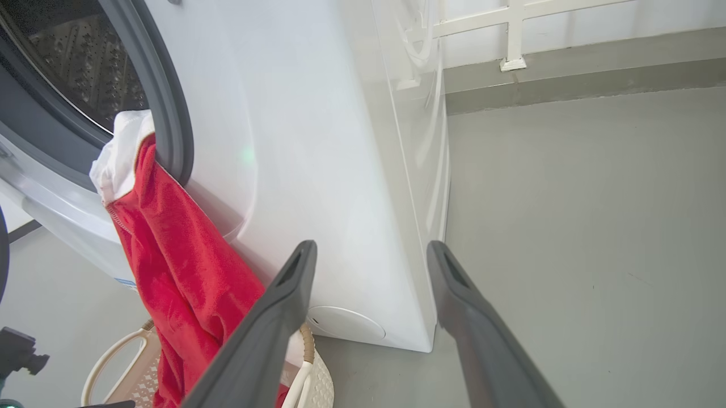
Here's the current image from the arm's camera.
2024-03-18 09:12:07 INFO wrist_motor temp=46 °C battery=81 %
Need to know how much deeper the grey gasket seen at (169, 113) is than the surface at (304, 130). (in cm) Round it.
around 4 cm
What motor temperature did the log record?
The log recorded a wrist motor temperature of 46 °C.
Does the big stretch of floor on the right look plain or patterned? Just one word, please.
Plain
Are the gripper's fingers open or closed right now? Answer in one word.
Open
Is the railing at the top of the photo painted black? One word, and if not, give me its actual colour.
White
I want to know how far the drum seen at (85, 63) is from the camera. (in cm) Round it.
around 46 cm
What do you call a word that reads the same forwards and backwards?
A palindrome
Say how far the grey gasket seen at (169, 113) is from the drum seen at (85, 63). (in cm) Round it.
around 45 cm
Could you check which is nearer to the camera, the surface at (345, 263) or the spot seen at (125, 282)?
the surface at (345, 263)
